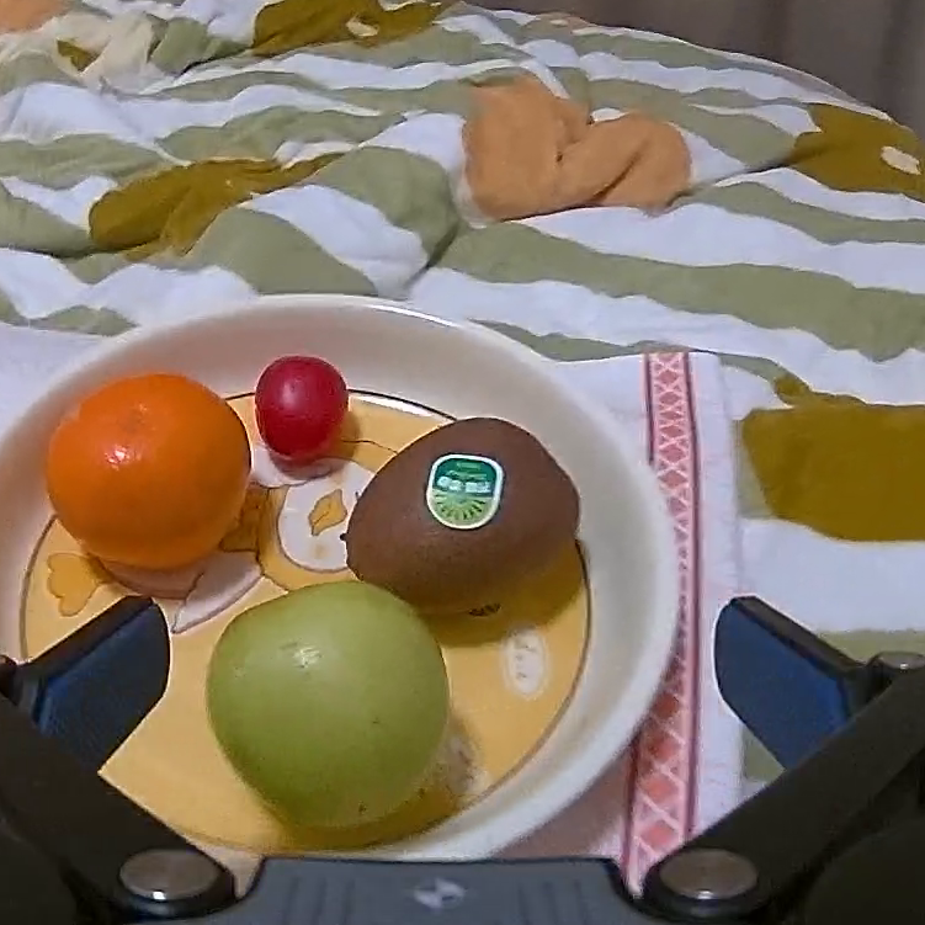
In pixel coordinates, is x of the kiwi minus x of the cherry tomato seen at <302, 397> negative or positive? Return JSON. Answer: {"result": "positive"}
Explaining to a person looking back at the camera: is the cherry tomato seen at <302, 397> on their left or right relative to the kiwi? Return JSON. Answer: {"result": "right"}
